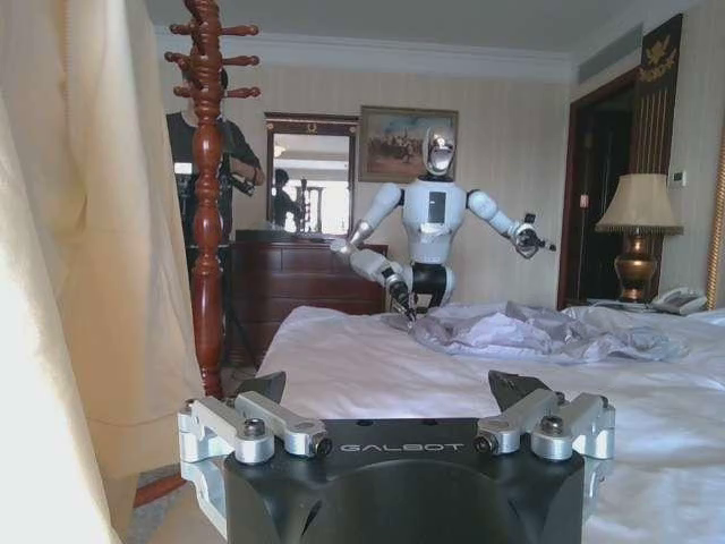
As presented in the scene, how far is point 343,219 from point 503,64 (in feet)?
6.124

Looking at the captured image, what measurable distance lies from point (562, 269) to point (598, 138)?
1109 millimetres

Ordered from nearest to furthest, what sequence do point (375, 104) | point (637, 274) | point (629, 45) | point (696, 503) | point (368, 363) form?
point (696, 503)
point (368, 363)
point (637, 274)
point (629, 45)
point (375, 104)

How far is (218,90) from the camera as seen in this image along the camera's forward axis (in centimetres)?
126.9

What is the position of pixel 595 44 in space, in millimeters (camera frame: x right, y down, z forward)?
(1758, -1785, 3379)

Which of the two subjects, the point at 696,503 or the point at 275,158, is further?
the point at 275,158

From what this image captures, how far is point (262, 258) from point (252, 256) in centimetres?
7.4

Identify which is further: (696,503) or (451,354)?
(451,354)

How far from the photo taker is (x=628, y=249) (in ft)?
8.485

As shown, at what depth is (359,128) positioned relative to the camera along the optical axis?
3.634 m

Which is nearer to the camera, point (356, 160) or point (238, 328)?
point (238, 328)

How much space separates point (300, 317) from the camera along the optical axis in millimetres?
1594

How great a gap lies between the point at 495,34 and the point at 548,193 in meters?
1.347

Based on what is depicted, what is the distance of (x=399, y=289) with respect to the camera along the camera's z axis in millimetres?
1559

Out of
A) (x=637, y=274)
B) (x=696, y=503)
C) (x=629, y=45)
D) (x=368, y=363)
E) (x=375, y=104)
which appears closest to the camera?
(x=696, y=503)

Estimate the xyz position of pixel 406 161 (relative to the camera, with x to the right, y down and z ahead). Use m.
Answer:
(0.340, -0.968, 3.700)

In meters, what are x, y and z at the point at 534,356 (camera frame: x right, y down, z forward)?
(0.460, 0.213, 1.211)

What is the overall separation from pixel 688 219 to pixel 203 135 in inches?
101.62

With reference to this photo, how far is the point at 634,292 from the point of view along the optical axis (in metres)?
2.546

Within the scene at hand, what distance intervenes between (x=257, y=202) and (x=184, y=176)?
1.586 meters

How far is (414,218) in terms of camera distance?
6.656 ft

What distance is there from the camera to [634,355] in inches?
46.77

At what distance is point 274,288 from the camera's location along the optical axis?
127.52 inches
